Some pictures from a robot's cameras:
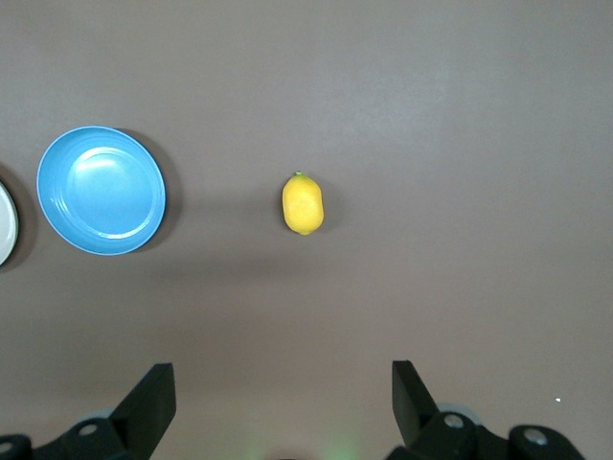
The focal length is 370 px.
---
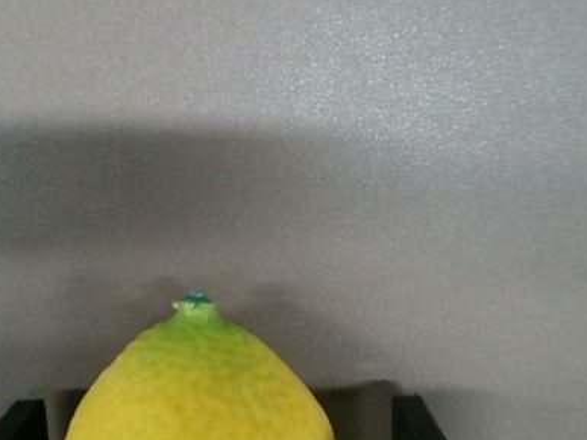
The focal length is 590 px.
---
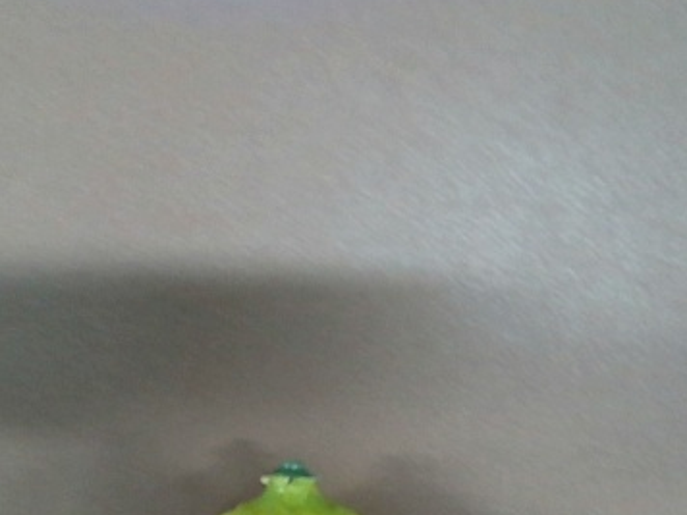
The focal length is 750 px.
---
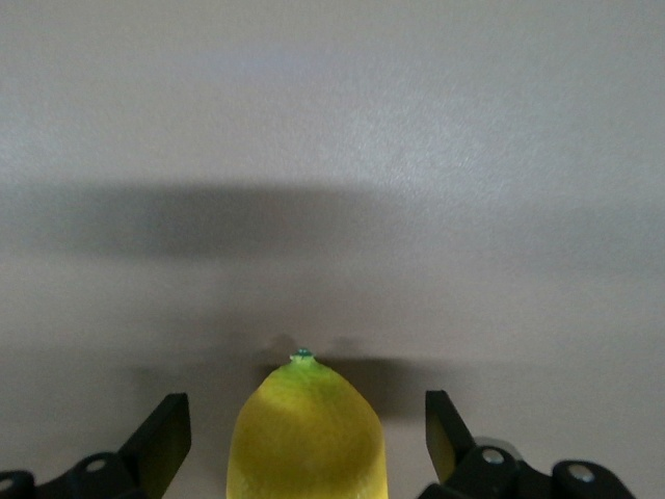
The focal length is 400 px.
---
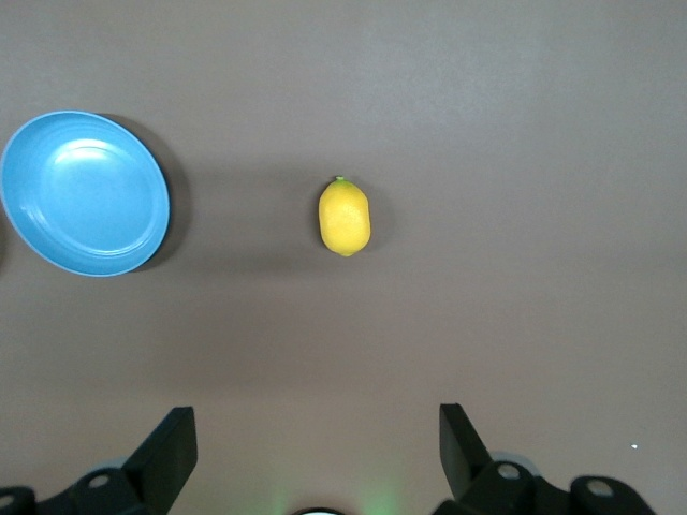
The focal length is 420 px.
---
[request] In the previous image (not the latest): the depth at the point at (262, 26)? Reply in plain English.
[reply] Measured from the camera, the point at (262, 26) is 155 mm away.
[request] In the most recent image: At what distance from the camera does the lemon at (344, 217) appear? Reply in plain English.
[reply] The range from the camera to the lemon at (344, 217) is 464 mm.
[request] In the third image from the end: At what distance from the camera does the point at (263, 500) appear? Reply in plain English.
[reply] The camera sees the point at (263, 500) at a depth of 126 mm.
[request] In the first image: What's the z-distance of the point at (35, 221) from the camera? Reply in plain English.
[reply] From where the picture was taken, the point at (35, 221) is about 602 mm away.
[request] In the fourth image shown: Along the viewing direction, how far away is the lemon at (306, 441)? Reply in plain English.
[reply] The z-distance from the camera to the lemon at (306, 441) is 130 mm.
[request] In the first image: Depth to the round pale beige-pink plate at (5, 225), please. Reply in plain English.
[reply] Relative to the camera, the round pale beige-pink plate at (5, 225) sits at a depth of 585 mm.
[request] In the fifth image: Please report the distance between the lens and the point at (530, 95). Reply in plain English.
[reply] Along the camera's viewing axis, the point at (530, 95) is 472 mm out.
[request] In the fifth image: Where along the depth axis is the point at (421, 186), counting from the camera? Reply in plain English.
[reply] The distance from the camera to the point at (421, 186) is 507 mm.
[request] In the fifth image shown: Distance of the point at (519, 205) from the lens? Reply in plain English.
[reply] Measured from the camera, the point at (519, 205) is 512 mm away.
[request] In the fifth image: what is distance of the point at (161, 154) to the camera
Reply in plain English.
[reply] The point at (161, 154) has a depth from the camera of 499 mm.
